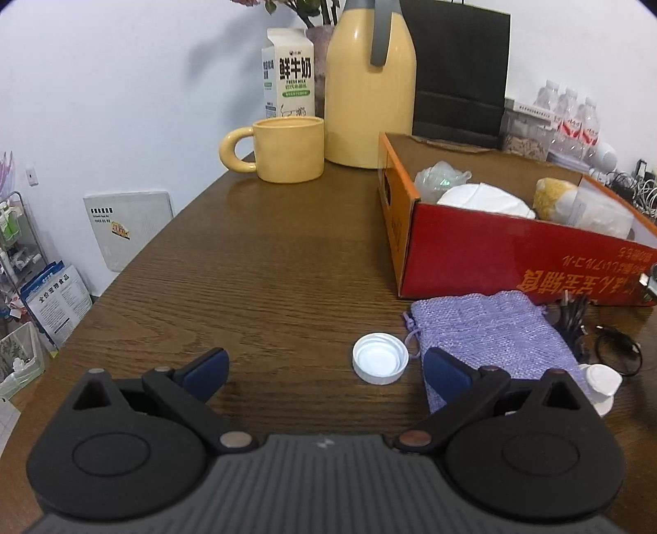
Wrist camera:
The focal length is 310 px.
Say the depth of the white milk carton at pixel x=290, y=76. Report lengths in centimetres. Roughly 43.5cm from the viewpoint.
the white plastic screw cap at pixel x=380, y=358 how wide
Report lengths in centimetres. I'd say 3.1cm.
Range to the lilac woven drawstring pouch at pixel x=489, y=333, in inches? The depth is 6.4in.
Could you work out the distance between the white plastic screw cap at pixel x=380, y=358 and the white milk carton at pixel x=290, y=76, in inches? Around 18.7in, point to point.
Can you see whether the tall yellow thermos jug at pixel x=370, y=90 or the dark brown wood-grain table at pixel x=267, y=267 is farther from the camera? Looks like the tall yellow thermos jug.
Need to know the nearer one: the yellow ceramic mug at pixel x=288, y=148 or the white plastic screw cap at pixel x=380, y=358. Going with the white plastic screw cap.
